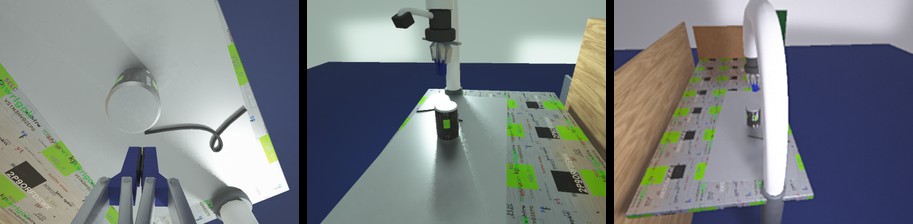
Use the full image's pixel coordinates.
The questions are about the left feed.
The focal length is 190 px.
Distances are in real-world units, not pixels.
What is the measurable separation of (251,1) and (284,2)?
0.20 m

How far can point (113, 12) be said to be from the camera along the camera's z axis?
30.0 cm

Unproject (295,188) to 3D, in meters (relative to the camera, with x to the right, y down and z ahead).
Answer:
(1.287, 0.672, 1.671)

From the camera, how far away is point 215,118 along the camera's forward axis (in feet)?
1.24

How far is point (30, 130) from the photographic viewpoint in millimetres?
380

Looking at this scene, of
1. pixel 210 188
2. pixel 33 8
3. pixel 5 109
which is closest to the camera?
pixel 33 8

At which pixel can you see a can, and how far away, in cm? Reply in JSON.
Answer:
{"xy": [134, 101], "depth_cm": 24.2}

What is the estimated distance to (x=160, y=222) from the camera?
493 millimetres

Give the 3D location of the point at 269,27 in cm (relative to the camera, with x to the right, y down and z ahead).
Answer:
(73.1, -51.4, 115.3)

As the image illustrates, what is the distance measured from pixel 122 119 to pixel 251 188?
0.39 meters

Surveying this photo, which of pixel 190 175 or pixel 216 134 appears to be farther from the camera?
pixel 190 175

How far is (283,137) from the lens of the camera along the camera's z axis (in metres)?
1.46

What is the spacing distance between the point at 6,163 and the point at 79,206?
192mm

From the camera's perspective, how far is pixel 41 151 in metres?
0.40

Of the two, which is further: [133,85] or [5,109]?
[5,109]

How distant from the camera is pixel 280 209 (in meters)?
1.77

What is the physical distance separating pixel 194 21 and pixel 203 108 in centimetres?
15.6

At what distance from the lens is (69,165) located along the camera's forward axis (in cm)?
41.6
